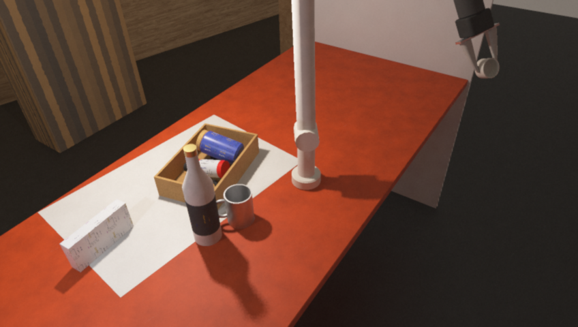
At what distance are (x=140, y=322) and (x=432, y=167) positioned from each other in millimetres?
1636

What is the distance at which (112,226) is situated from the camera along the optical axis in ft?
3.77

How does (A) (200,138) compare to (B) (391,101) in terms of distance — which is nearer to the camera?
(A) (200,138)

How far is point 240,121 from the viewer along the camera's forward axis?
1.62 m

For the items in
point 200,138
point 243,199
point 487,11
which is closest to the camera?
point 487,11

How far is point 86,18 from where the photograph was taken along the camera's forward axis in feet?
8.52

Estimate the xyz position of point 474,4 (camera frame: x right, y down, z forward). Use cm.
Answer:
(45.3, -38.8, 105.4)

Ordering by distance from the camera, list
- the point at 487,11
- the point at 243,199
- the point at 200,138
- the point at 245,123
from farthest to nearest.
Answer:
the point at 245,123 → the point at 200,138 → the point at 243,199 → the point at 487,11

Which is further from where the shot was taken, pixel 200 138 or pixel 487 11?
pixel 200 138

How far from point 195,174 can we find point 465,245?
1579 millimetres

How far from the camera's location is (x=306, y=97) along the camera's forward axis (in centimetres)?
113.5

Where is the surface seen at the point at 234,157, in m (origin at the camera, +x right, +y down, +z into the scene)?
(-0.169, -0.020, 1.352)

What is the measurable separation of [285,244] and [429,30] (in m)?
1.18

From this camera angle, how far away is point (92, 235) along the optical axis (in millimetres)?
1096

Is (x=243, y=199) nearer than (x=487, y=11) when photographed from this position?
No

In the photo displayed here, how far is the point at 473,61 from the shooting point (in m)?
1.11

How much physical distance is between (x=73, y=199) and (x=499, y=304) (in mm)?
1724

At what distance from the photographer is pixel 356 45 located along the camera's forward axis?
205.2cm

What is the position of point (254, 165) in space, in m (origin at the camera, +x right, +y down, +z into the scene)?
(-0.113, 0.006, 1.421)

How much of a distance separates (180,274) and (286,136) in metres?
0.65

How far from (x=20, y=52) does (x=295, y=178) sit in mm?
1921

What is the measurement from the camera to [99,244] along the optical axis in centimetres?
112.9

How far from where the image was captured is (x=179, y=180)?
1.37 metres
